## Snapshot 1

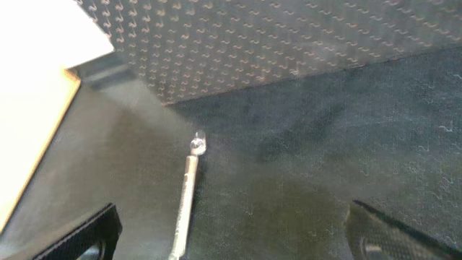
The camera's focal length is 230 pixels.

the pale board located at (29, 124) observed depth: 21.4 inches
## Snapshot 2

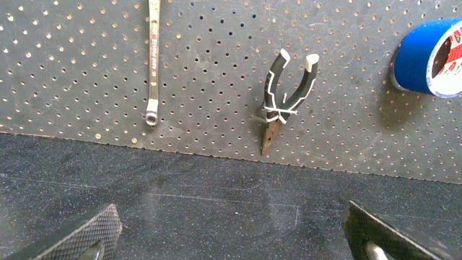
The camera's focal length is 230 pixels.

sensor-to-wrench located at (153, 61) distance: 11.9 inches
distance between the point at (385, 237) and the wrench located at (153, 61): 11.8 inches
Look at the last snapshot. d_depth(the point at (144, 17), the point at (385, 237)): 8.5 inches
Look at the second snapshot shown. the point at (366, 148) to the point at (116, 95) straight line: 15.6 inches
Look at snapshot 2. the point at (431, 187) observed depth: 16.0 inches
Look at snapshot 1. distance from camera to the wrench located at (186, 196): 12.9 inches
